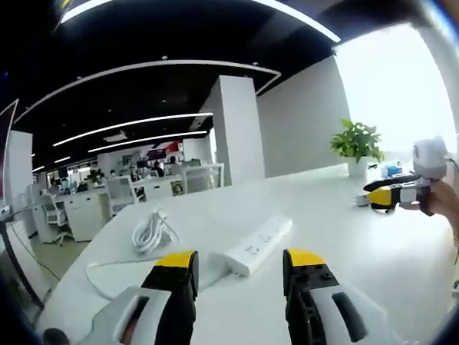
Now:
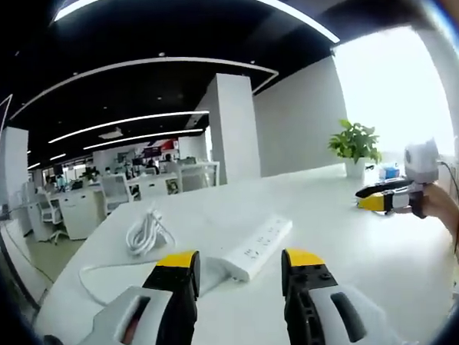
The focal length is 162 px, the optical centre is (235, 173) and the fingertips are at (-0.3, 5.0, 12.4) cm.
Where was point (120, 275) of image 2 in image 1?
[125, 271]
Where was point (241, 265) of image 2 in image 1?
[242, 260]
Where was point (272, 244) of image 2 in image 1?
[272, 241]
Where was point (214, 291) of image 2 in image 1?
[215, 286]
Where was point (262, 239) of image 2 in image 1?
[263, 236]
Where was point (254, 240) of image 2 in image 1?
[255, 237]
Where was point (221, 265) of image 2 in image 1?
[223, 261]
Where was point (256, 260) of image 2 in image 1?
[257, 255]
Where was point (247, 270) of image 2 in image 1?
[248, 265]
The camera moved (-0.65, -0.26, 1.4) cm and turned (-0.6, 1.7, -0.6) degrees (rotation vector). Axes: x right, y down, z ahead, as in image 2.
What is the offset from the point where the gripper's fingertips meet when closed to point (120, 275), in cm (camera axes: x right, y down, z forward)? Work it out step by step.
In image 1: (125, 271)
Lens distortion: too large to triangulate
Depth ≈ 18.9 cm
Right of the camera ≈ -20.6 cm
Down from the camera ≈ 18.2 cm
Offset = (right, down, depth) - fingertips = (-20.6, 18.2, 18.9) - (-0.3, 5.0, 12.4) = (-20.3, 13.2, 6.5) cm
If I closed now, would that point be between the fingertips? no
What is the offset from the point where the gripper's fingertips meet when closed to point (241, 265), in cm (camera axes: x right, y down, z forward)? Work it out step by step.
In image 1: (242, 260)
Lens distortion: too large to triangulate
Depth ≈ 21.7 cm
Right of the camera ≈ 1.0 cm
Down from the camera ≈ 13.9 cm
Offset = (right, down, depth) - fingertips = (1.0, 13.9, 21.7) - (-0.3, 5.0, 12.4) = (1.3, 8.9, 9.3) cm
If I closed now, would that point be between the fingertips? no
